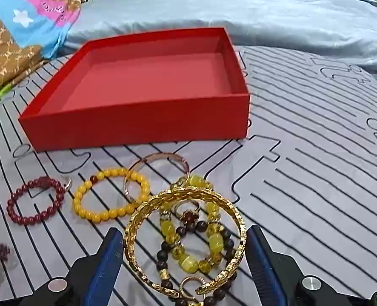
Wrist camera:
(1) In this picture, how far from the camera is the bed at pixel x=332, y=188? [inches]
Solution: Looks like 8.1 in.
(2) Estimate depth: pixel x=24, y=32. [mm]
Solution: Approximately 500 mm.
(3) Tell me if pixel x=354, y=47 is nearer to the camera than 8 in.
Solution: no
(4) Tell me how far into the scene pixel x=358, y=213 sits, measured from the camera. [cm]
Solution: I'd say 18.3 cm.
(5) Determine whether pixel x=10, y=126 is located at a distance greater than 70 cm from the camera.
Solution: no
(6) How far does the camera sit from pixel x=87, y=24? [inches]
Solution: The depth is 22.3 in.
